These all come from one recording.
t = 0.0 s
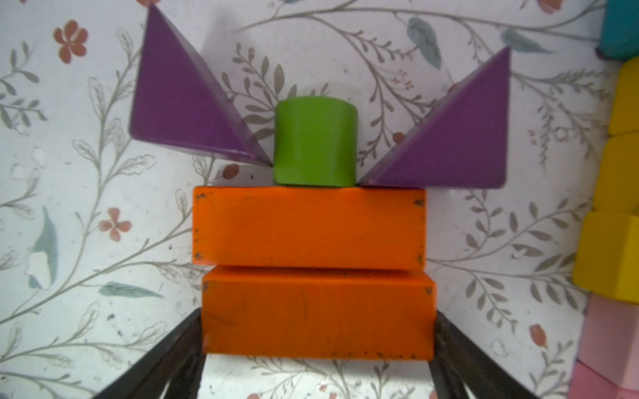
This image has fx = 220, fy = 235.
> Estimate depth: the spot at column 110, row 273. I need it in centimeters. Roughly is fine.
Close to 10 centimetres.
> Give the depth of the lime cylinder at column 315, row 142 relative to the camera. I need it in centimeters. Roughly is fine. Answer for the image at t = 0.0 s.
About 8 centimetres.
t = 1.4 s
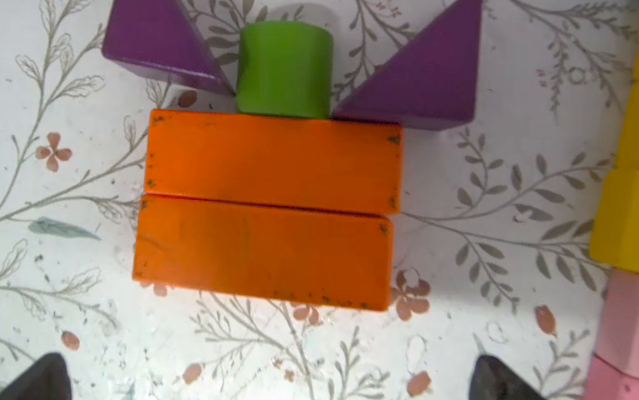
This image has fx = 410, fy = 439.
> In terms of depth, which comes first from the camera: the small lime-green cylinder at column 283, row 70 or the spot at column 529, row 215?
It looks like the small lime-green cylinder at column 283, row 70 is nearer.
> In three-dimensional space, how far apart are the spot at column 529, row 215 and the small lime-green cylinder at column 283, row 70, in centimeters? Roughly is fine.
Just about 10 centimetres.
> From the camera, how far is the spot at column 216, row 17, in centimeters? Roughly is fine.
15 centimetres from the camera.
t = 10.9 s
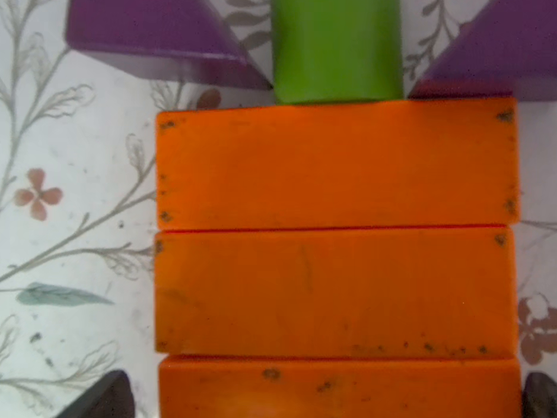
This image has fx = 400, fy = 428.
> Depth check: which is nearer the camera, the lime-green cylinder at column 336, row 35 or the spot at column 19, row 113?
The lime-green cylinder at column 336, row 35 is nearer.
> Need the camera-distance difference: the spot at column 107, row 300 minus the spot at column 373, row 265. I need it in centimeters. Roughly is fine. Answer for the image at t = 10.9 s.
The spot at column 107, row 300 is 3 centimetres farther back.
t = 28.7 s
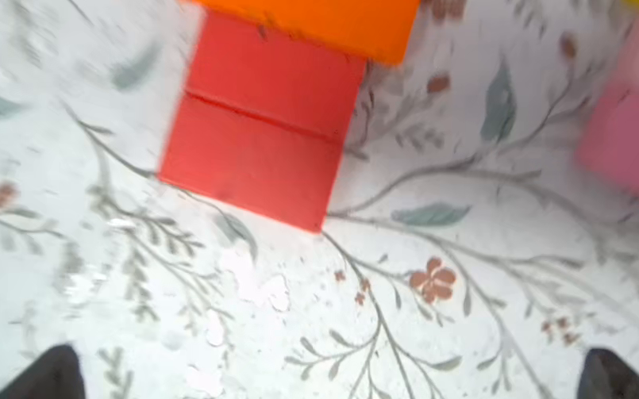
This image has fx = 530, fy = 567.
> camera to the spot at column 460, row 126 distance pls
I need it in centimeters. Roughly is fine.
That's 20 centimetres.
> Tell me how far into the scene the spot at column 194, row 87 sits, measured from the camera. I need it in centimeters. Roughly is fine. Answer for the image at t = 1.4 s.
That's 15 centimetres.
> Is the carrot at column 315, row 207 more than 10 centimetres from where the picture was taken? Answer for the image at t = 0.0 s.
No
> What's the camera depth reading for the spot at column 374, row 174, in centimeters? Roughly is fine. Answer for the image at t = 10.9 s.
About 9 centimetres.
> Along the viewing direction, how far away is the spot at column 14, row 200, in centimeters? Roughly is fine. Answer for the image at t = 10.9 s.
The spot at column 14, row 200 sits about 13 centimetres away.
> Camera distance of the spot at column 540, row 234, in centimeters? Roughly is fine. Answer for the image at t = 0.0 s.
Its depth is about 10 centimetres.
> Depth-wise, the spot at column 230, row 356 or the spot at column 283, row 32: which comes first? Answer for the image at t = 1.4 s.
The spot at column 283, row 32 is in front.
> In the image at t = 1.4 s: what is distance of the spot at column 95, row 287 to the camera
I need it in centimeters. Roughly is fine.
Approximately 16 centimetres.
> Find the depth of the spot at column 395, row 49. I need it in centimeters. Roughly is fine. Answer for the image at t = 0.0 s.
Looks like 10 centimetres.
